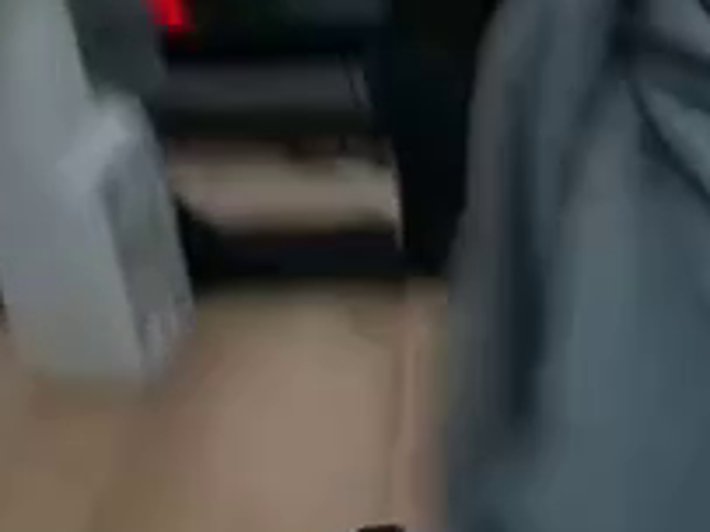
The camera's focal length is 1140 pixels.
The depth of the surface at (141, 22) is 40.8 in.
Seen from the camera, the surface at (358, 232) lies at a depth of 28.5 in.
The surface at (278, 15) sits 40.4 in from the camera.
